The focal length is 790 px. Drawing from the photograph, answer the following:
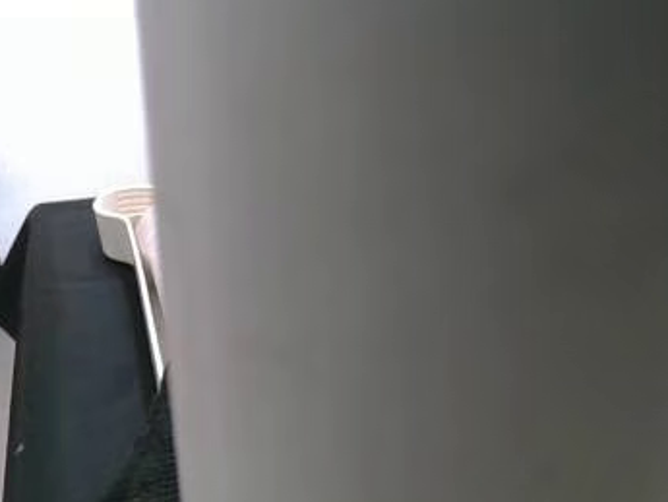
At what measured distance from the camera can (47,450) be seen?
35.1cm

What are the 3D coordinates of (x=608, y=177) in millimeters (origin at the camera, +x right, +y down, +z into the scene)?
(16, -4, 47)

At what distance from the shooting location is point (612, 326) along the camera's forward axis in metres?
0.05

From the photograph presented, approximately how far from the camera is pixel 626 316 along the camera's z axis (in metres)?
0.05

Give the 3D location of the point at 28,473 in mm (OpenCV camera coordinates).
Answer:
(-134, 98, 337)

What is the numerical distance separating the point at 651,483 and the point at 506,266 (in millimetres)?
18

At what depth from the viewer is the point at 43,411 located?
0.38m

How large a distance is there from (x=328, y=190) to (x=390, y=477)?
21mm

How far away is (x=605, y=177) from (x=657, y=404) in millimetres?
15

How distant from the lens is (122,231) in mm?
529

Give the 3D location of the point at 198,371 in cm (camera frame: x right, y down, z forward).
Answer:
(-1.0, 0.9, 5.9)

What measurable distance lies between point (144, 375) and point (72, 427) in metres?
0.05

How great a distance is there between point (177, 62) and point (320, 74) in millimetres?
12

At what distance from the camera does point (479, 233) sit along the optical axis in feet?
0.16

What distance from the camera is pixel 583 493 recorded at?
0.05 meters

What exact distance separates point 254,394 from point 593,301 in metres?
0.02

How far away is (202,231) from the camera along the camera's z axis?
5.5 centimetres

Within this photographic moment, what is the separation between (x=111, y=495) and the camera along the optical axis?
0.248 feet
